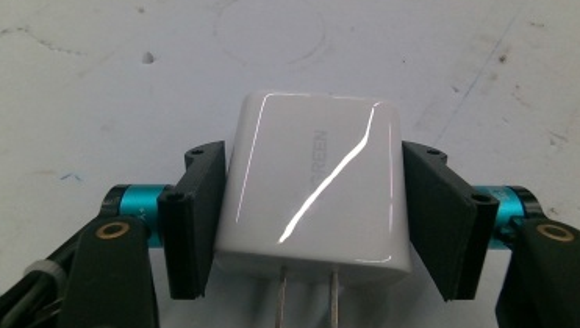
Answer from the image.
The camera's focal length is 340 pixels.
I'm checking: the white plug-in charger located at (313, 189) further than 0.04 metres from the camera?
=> yep
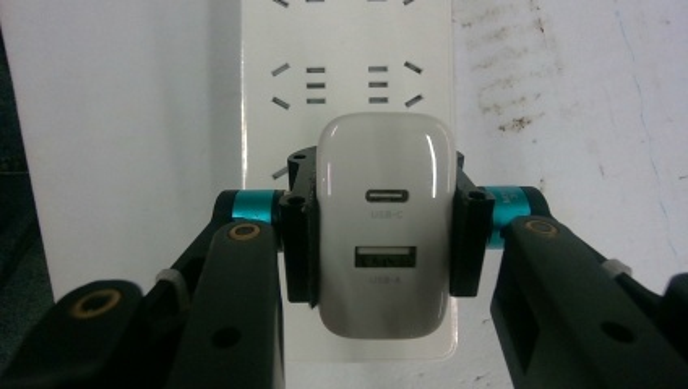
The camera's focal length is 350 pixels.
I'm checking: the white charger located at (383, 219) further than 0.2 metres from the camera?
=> nope
